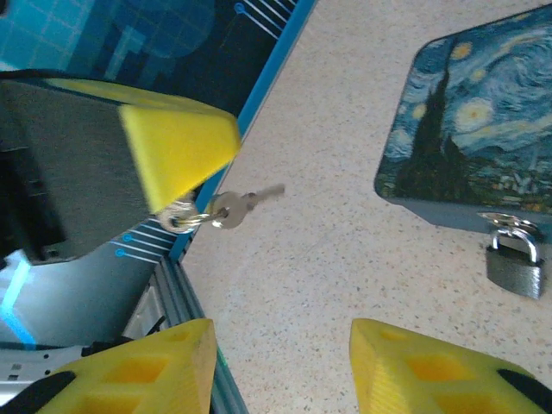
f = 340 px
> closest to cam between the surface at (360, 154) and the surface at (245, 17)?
It looks like the surface at (360, 154) is nearer.
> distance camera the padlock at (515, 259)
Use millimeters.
Estimated at 204 mm.
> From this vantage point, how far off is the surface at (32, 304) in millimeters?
The surface at (32, 304) sits about 660 mm away.
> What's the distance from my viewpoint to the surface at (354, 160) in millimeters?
About 384 mm from the camera.
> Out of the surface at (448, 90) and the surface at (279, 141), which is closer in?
It looks like the surface at (448, 90) is nearer.
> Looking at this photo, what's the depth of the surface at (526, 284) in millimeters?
I'd say 206 mm.
